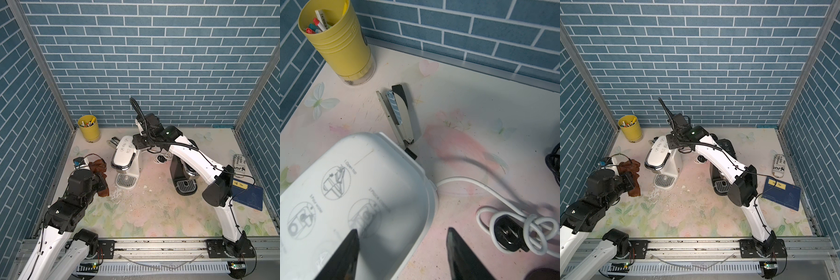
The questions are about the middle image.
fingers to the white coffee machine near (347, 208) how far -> 0.039 m
